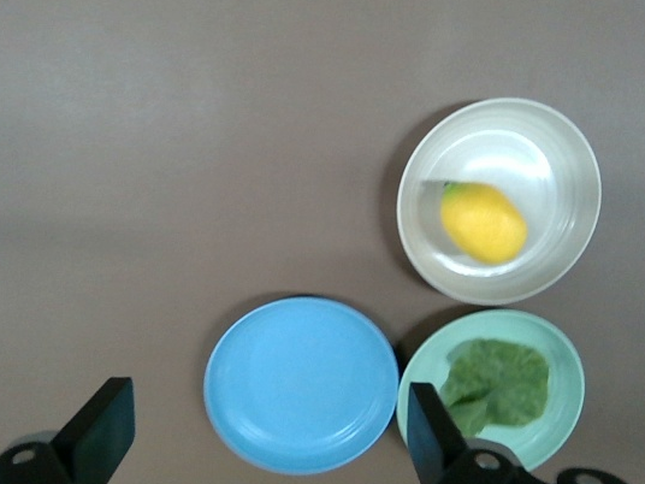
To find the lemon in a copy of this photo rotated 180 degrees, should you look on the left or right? left
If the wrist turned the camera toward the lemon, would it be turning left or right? right
